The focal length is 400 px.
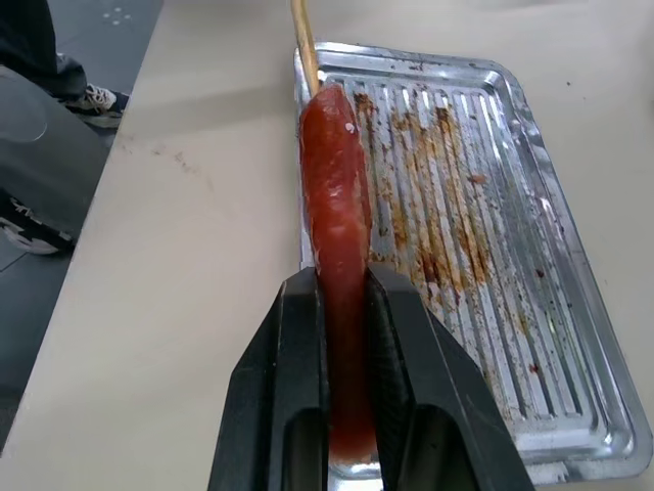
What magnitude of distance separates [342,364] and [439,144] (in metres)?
0.193

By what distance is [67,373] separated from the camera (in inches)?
5.75

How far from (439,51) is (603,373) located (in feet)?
0.738

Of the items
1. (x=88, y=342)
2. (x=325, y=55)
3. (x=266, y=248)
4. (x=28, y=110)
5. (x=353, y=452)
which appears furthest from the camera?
(x=28, y=110)

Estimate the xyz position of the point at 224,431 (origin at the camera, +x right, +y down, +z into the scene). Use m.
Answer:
(-0.014, 0.027, 0.057)

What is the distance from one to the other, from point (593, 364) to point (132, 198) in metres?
0.228

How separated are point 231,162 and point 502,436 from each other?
0.595ft

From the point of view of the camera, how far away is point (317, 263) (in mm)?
91

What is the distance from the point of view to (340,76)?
9.60 inches

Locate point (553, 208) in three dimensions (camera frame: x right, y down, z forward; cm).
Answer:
(13.0, -2.0, 22.7)

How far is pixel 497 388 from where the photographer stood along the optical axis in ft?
0.601

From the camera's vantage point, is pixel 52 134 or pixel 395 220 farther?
pixel 52 134

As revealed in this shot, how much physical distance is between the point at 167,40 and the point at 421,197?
6.75 inches

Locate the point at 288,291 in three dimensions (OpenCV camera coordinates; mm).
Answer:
(-7, 9, 82)

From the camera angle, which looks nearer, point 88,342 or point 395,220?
point 88,342

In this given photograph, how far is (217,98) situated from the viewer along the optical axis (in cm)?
22.3

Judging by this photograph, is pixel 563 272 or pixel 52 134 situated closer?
pixel 563 272

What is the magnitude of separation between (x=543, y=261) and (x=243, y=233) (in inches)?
6.16

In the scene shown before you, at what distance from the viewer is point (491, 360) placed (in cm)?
18.9

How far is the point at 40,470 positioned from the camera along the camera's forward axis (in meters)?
0.131

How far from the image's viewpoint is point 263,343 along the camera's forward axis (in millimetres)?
70

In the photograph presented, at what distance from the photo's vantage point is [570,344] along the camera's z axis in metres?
0.195

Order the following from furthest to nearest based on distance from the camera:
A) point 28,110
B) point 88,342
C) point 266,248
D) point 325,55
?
point 28,110
point 325,55
point 266,248
point 88,342
